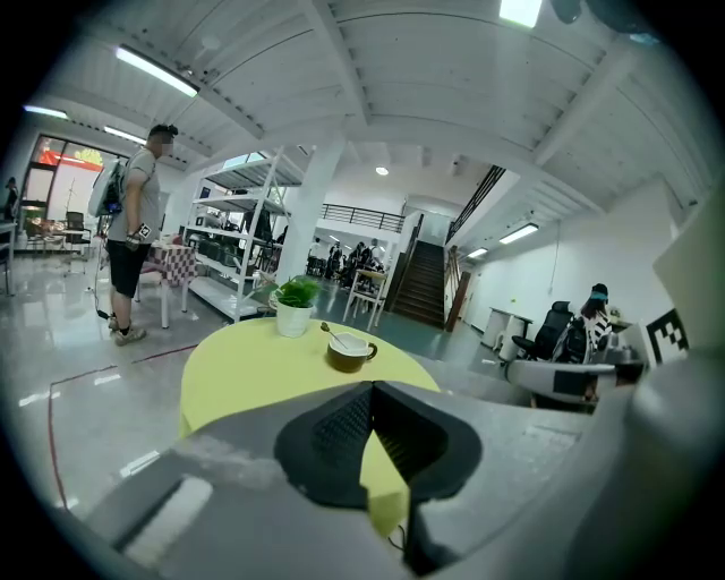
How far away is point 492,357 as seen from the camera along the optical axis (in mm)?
2173

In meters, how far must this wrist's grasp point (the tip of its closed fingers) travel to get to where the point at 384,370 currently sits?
0.364

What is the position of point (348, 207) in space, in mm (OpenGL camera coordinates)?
(-726, 3568, -6655)

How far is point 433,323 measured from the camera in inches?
132.45

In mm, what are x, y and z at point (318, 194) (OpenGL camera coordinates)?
(-550, 1166, -1805)

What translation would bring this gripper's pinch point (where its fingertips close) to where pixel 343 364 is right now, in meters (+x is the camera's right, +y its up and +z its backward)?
(-0.056, -0.103, -0.250)

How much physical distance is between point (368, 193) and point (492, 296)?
585.9 centimetres

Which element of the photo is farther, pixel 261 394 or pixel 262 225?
pixel 262 225

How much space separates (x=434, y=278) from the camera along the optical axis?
14.563 ft

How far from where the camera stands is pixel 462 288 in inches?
118.42

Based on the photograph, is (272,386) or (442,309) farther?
(442,309)

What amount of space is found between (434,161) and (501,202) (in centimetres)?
452.2

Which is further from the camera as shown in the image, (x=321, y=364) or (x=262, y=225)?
(x=262, y=225)

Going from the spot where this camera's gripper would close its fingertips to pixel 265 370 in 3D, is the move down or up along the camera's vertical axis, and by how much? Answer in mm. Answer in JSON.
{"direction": "down", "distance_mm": 104}

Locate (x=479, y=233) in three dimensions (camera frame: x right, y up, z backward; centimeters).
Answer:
(264.1, 138.7, -343.1)

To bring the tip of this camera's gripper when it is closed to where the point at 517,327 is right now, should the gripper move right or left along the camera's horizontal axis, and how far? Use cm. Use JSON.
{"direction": "right", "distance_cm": 220.6}

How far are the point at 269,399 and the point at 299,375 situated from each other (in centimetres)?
8.9

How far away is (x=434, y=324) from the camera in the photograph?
3.354m

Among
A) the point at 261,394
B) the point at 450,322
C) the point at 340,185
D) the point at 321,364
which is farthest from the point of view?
the point at 340,185

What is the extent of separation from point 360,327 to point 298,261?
108.6 cm

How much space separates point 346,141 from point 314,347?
2.556 metres

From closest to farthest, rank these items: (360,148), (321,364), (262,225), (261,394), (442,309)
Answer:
(261,394) < (321,364) < (262,225) < (442,309) < (360,148)

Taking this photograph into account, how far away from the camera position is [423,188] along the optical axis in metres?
5.859

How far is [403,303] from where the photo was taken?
3.715m

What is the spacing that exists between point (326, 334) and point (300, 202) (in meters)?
1.803

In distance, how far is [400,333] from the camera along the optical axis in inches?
90.50

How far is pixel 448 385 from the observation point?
1470mm
